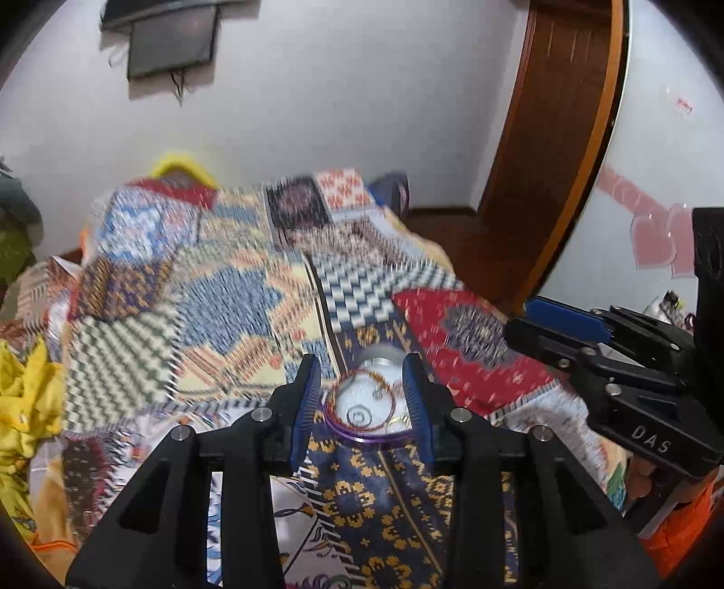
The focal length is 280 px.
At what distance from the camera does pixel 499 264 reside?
1.674 m

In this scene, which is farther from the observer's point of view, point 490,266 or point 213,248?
point 490,266

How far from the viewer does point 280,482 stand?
171 mm

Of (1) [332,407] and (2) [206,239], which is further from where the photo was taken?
(2) [206,239]

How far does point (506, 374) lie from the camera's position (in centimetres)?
27.8

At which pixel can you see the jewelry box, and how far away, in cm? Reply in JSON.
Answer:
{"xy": [368, 410], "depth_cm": 22.5}

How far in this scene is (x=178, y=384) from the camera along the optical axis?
8.28 inches

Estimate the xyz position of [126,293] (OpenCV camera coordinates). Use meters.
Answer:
(-0.387, 0.002, 0.332)

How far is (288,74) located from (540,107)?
1553mm

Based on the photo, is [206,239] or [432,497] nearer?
[432,497]

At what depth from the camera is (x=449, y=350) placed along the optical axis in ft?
0.990

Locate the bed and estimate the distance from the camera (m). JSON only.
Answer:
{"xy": [217, 308], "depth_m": 0.289}

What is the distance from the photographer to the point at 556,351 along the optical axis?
109mm

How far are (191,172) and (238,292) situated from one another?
111.9 cm

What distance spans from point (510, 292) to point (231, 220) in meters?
1.485

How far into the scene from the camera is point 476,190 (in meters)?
2.002

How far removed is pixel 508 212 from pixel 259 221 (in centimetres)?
179.8

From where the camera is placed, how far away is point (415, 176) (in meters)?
1.691

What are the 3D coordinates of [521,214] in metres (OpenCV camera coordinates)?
(1.112, -0.542, 1.666)
